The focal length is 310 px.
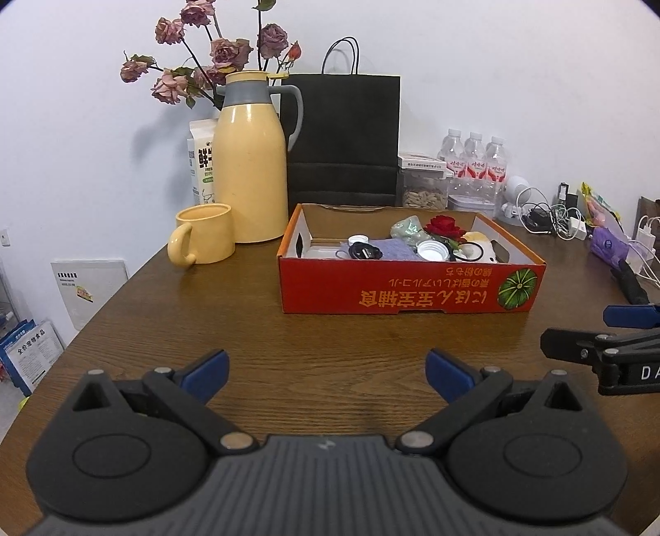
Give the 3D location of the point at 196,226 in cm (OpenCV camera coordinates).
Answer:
(-20.0, -7.4, 43.5)

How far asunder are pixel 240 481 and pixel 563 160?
1.05m

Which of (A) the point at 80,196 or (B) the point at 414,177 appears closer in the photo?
(B) the point at 414,177

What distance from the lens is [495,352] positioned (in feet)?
0.93

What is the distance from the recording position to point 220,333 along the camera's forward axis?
0.32m

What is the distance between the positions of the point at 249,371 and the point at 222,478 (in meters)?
0.23

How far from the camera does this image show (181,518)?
34 mm

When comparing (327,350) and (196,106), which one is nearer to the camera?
(327,350)

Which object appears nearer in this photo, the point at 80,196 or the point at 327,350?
the point at 327,350

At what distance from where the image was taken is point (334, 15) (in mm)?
551

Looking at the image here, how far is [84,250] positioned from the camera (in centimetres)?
83.1

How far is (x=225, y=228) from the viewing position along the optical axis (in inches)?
18.54

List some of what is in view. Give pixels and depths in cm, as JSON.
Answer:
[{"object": "seed jar", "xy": [423, 186], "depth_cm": 63.1}, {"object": "brown wooden tabletop", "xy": [207, 321], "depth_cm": 33.5}]

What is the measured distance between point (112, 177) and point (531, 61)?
1.26 m

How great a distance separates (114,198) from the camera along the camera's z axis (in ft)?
2.48

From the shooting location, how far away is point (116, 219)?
30.93 inches

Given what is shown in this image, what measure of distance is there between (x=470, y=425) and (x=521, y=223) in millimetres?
835

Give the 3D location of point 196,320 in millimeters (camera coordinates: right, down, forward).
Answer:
(-154, 53, 335)
